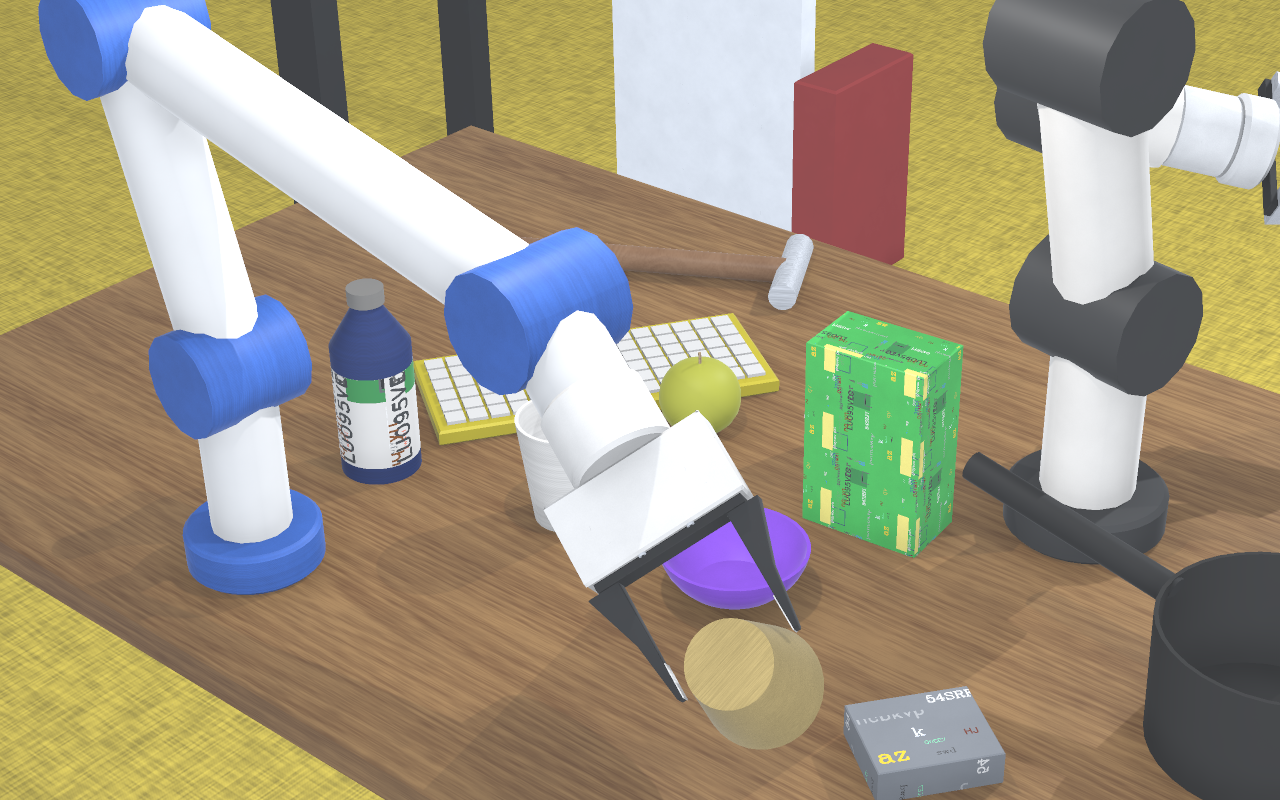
Operator: I need the actual distance from the cup @ (754, 681) to the bottle @ (374, 390), not the on-screen one.
Robot: About 0.59 meters
Operator: Need to know the nearer one: the box @ (881, 432) or the cup @ (754, 681).
Robot: The cup
Operator: Looking at this photo, is point (800, 11) or the bottle @ (374, 390) farther from where the picture was taken?
Robot: Point (800, 11)
